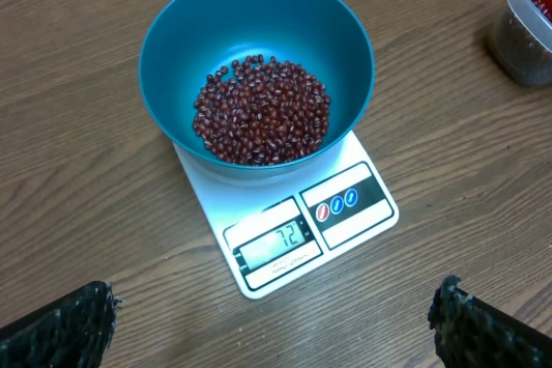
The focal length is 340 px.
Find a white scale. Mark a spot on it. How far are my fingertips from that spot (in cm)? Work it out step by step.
Where the fingertips would meet: at (274, 301), depth ≈ 9.5 cm
White scale: at (289, 223), depth ≈ 28.6 cm
Forward = object depth - fingertip depth = 28.6 - 9.5 = 19.1 cm
Right of the fingertips ≈ 1.1 cm
Down from the fingertips ≈ 0.1 cm
Total distance = sqrt(forward^2 + right^2 + down^2) = sqrt(19.1^2 + 1.1^2 + 0.1^2) = 19.1 cm
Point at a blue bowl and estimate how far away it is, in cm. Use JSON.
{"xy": [210, 29], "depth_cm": 29.0}
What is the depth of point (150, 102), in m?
0.231
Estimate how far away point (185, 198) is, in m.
0.311
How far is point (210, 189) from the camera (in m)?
0.291
